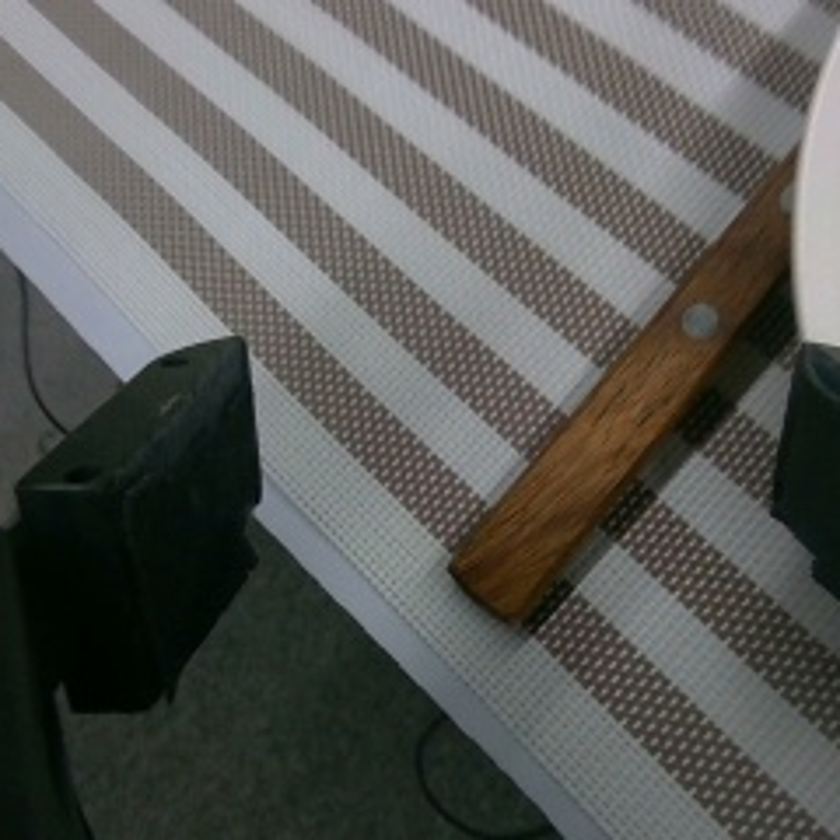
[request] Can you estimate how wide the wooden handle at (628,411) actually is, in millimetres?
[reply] 15 millimetres
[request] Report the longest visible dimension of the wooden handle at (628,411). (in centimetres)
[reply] 9.3 centimetres
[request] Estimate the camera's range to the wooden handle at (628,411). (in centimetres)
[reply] 13.7 centimetres
